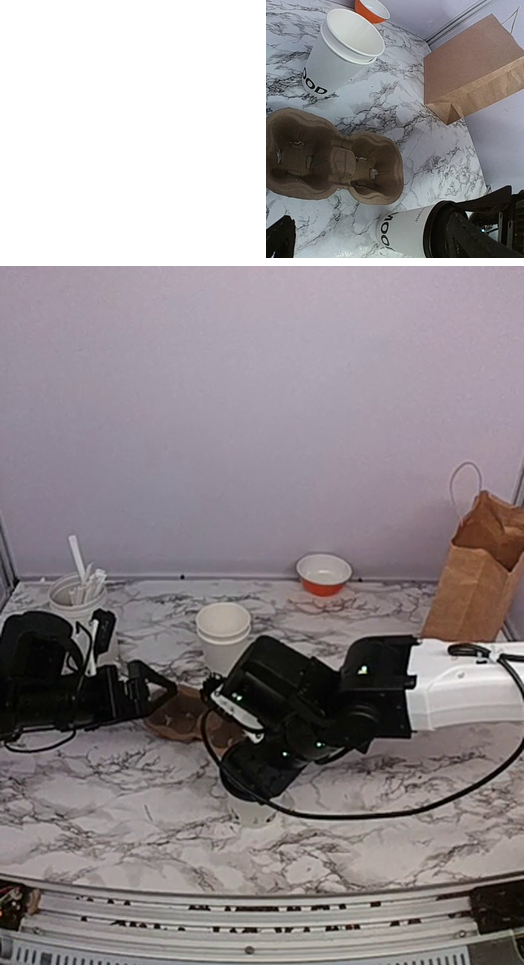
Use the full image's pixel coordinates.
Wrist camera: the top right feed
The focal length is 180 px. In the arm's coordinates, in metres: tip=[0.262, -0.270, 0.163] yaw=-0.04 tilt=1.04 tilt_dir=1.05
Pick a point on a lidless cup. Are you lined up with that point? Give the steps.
Lidless cup: at (340, 53)
Where the gripper would land, going straight down: (297, 216)
Offset right in the image ≈ -0.008 m, after correcting for the viewing angle (in raw pixels, the point is right of the landing spot)
Offset up in the image ≈ 0.173 m
Image right, in the arm's axes = (cos(yaw), sin(yaw)) = (cos(-0.04), sin(-0.04)) = (0.999, -0.040)
Image up, in the arm's axes = (-sin(yaw), cos(yaw)) = (0.040, 0.999)
Move = offset right × image right + offset up × image up = -0.008 × (0.999, -0.040) + 0.173 × (0.040, 0.999) = (-0.001, 0.173) m
Target = tip + move = (0.262, -0.270) + (-0.001, 0.173) = (0.261, -0.097) m
Length of the move = √((-0.001)² + 0.173²) = 0.173 m
Lined up (within 0.02 m)? 0.173 ≥ 0.02, so no
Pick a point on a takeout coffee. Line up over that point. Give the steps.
Takeout coffee: at (403, 236)
Where the gripper would land, going straight down: (297, 216)
Offset right in the image ≈ 0.117 m
Offset up in the image ≈ -0.027 m
Image right, in the arm's axes = (cos(yaw), sin(yaw)) = (cos(-0.04), sin(-0.04)) = (0.999, -0.040)
Image up, in the arm's axes = (-sin(yaw), cos(yaw)) = (0.040, 0.999)
Move = offset right × image right + offset up × image up = 0.117 × (0.999, -0.040) + (-0.027) × (0.040, 0.999) = (0.116, -0.032) m
Target = tip + move = (0.262, -0.270) + (0.116, -0.032) = (0.378, -0.302) m
Length of the move = √(0.116² + (-0.032)²) = 0.120 m
Lined up already (within 0.02 m)? 0.120 ≥ 0.02, so no
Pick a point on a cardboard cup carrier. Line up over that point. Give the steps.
Cardboard cup carrier: at (329, 161)
Where the gripper would land, going straight down: (297, 216)
Offset right in the image ≈ 0.023 m
Offset up in the image ≈ 0.069 m
Image right, in the arm's axes = (cos(yaw), sin(yaw)) = (cos(-0.04), sin(-0.04)) = (0.999, -0.040)
Image up, in the arm's axes = (-sin(yaw), cos(yaw)) = (0.040, 0.999)
Move = offset right × image right + offset up × image up = 0.023 × (0.999, -0.040) + 0.069 × (0.040, 0.999) = (0.026, 0.068) m
Target = tip + move = (0.262, -0.270) + (0.026, 0.068) = (0.288, -0.202) m
Length of the move = √(0.026² + 0.068²) = 0.073 m
Lined up already (within 0.02 m)? 0.073 ≥ 0.02, so no
